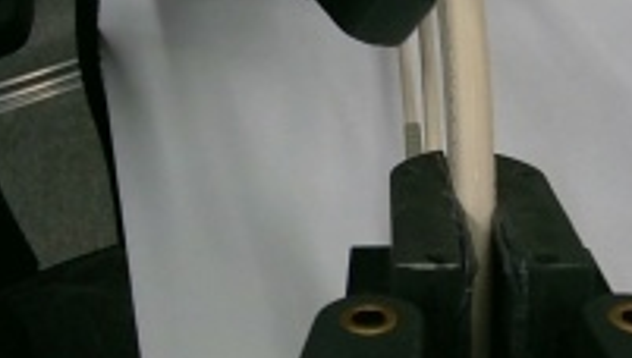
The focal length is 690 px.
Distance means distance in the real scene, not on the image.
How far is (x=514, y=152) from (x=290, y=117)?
0.317ft

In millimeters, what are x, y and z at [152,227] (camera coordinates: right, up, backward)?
(-62, -19, -275)

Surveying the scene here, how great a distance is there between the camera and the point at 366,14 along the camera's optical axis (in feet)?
0.422

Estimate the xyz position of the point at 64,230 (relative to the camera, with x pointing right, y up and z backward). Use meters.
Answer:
(-0.408, -0.085, -1.183)

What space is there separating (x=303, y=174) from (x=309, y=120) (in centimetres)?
2.9

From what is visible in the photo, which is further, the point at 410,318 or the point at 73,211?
the point at 73,211

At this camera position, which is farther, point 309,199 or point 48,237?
point 48,237

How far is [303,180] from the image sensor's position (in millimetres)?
275

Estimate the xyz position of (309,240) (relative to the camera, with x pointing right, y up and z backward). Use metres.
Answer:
(-0.002, -0.023, -0.256)

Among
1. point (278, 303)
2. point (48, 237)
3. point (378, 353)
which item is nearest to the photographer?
point (378, 353)

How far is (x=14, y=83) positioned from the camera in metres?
1.449

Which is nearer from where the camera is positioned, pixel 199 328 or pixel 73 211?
pixel 199 328

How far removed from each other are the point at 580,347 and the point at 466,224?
0.025 m

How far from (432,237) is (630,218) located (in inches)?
7.04

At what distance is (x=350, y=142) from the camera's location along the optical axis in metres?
0.282

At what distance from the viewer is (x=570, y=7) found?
30.8 cm

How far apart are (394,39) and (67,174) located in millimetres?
1214

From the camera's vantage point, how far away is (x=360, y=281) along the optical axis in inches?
3.45

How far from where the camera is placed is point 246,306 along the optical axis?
0.244m

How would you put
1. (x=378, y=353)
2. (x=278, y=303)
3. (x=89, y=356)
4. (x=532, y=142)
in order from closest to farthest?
1. (x=378, y=353)
2. (x=278, y=303)
3. (x=532, y=142)
4. (x=89, y=356)

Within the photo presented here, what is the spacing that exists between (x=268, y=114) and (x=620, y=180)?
0.487 ft

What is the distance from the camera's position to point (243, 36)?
1.113 ft

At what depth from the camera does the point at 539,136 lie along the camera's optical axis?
26.4 centimetres
